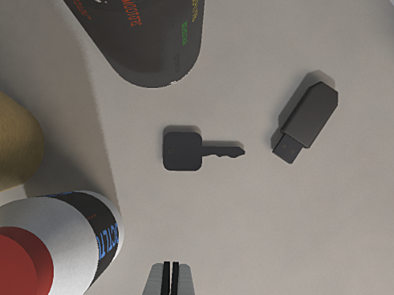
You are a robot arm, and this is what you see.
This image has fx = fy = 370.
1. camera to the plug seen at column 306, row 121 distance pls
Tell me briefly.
Estimated at 19.7 cm.
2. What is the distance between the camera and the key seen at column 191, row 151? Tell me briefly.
Roughly 19.9 cm from the viewpoint.
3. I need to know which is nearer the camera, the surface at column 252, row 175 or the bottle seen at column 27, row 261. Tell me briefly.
The bottle seen at column 27, row 261, I think.
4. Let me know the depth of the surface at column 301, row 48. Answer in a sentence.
The surface at column 301, row 48 sits about 20.8 cm away.
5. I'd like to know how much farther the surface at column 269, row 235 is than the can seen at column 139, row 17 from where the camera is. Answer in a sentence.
Depth difference is 8.8 cm.
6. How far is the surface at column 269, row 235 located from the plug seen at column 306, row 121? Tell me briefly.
Close to 6.5 cm.
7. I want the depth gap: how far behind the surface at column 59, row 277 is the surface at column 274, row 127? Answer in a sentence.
I'd say 8.5 cm.
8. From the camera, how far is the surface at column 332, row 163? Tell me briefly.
Close to 20.3 cm.
